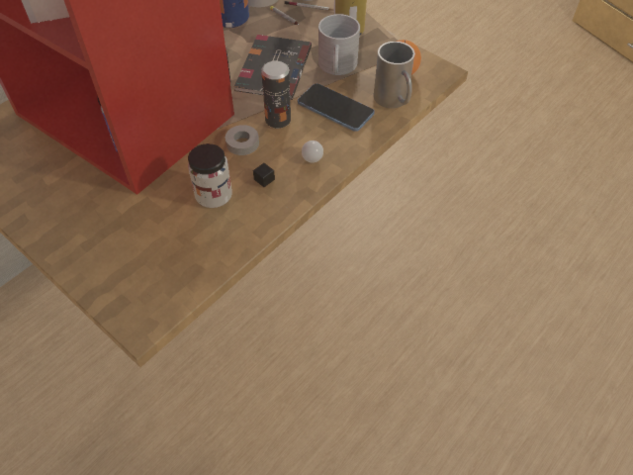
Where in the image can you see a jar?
(210, 175)

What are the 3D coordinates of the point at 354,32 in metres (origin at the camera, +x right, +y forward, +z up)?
(0.084, 1.362, 0.450)

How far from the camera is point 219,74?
3.896 feet

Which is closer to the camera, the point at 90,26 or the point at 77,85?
the point at 90,26

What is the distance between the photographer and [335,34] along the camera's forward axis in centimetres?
138.8

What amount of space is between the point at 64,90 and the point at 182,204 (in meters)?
0.413

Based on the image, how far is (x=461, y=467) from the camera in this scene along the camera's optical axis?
5.349 ft

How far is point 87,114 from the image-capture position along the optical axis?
4.180ft

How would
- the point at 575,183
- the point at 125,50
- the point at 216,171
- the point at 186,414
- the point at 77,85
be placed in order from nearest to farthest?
1. the point at 125,50
2. the point at 216,171
3. the point at 77,85
4. the point at 186,414
5. the point at 575,183

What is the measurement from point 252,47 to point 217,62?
27.3cm

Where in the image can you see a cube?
[264, 174]

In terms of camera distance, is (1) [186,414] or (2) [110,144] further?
(1) [186,414]

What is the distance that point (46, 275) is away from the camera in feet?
3.513

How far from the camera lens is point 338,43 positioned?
1.307 metres

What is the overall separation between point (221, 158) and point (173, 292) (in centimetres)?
24.3

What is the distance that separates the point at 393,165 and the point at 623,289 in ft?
2.845

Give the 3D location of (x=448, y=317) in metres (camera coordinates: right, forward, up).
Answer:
(0.403, 1.896, -0.243)

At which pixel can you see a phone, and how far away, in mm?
[335, 107], 1300 mm

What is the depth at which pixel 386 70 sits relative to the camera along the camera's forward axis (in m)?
1.241

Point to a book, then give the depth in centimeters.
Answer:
(268, 52), 140.0 centimeters

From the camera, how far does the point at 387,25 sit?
2773mm
